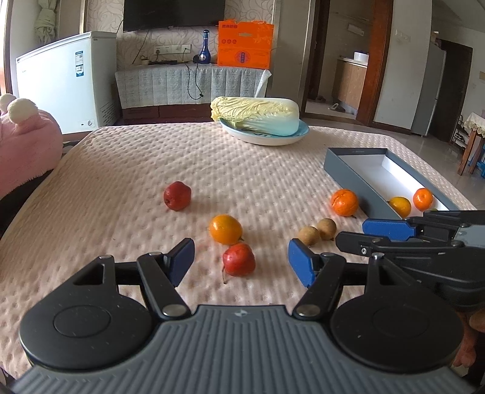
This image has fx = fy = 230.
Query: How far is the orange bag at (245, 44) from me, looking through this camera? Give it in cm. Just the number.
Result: 145.3
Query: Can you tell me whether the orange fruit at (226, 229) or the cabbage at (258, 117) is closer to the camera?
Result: orange fruit
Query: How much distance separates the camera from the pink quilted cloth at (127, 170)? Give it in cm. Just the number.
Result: 34.5
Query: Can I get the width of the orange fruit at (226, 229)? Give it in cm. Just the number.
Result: 3.7
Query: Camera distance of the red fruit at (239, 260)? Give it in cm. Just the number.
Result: 19.7
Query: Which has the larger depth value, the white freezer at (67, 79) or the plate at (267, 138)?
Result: white freezer
